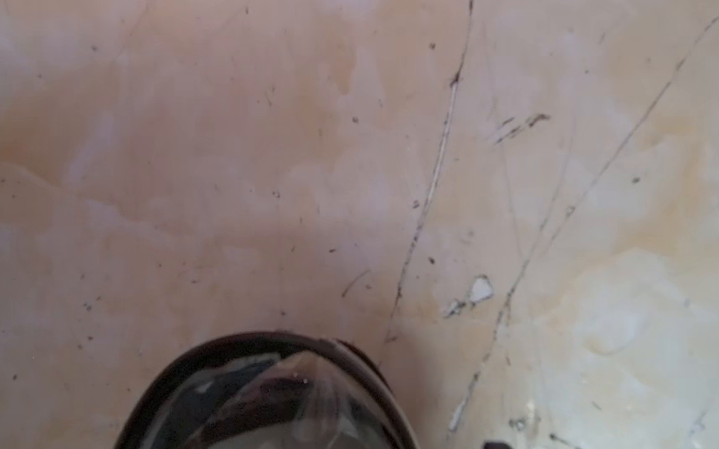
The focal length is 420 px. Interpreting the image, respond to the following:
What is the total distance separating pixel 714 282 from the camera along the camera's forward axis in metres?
0.12

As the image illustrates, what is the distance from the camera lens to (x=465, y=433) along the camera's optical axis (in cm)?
11.8

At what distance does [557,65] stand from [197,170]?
108 millimetres

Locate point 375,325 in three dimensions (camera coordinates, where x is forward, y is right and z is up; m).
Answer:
(0.121, 0.005, -0.027)

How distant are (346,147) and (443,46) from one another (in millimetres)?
39

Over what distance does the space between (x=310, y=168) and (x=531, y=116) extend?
6.4 cm

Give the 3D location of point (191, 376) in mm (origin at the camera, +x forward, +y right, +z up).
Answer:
(98, -40, -34)

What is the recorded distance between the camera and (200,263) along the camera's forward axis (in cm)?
12.4

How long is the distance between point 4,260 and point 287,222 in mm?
89

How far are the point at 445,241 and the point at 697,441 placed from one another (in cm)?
8.2

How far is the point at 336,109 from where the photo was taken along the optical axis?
0.12m

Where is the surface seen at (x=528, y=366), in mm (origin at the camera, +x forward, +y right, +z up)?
(119, 46, -37)

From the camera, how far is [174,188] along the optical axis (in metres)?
0.12

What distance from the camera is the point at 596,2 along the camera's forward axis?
12.4 cm

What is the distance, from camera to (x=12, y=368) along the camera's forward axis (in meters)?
0.12

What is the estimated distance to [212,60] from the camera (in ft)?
0.42

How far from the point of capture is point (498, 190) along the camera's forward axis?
0.400ft

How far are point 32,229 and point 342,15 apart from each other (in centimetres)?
11.2
